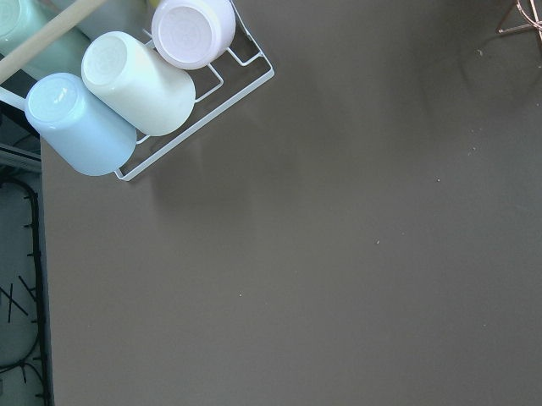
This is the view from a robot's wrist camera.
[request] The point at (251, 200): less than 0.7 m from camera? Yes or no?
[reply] yes
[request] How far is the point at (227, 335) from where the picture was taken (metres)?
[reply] 0.441 m
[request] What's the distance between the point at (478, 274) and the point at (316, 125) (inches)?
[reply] 9.1 in
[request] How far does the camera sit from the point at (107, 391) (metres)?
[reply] 0.460 m
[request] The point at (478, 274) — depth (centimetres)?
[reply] 39.8 cm
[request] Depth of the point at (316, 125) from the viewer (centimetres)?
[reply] 44.8 cm
